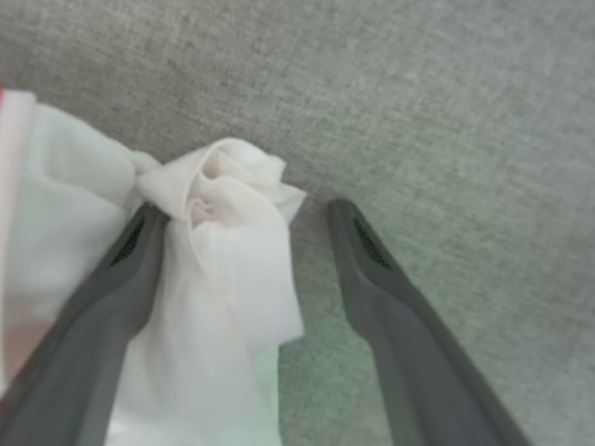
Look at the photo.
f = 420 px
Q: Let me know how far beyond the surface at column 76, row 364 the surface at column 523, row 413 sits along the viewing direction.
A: 6.0 centimetres
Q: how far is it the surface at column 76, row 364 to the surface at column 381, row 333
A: 5.3 centimetres
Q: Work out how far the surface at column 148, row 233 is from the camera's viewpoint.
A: 8.2 centimetres
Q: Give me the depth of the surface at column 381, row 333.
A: 8.1 centimetres
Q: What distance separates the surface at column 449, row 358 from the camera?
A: 7.2 centimetres
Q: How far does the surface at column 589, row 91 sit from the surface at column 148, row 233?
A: 9.6 centimetres
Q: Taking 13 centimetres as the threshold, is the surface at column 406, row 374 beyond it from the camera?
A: no
